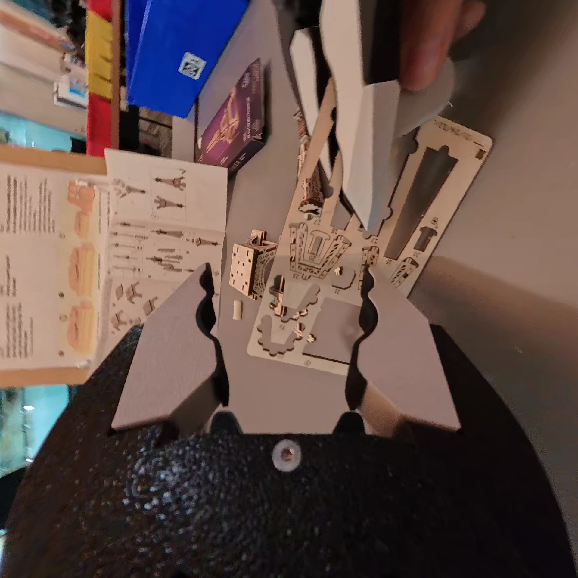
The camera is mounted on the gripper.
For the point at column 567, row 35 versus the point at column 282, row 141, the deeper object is the point at column 282, row 141.
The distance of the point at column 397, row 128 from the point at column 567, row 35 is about 8.2cm.
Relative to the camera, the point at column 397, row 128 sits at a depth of 11.2cm.
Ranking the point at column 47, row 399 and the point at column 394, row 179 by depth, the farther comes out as the point at column 47, row 399.
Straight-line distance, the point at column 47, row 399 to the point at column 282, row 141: 637.7cm.
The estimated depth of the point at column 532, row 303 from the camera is 11.5cm.
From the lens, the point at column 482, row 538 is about 4.0cm away.
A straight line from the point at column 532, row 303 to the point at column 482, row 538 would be 11.7cm long.
